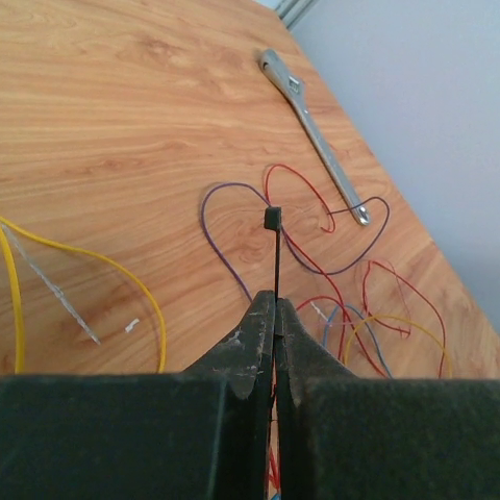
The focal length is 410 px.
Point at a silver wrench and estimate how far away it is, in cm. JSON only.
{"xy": [291, 85], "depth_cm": 49.1}
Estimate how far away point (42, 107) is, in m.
0.222
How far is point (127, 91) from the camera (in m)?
0.282
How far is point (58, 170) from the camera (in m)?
0.209
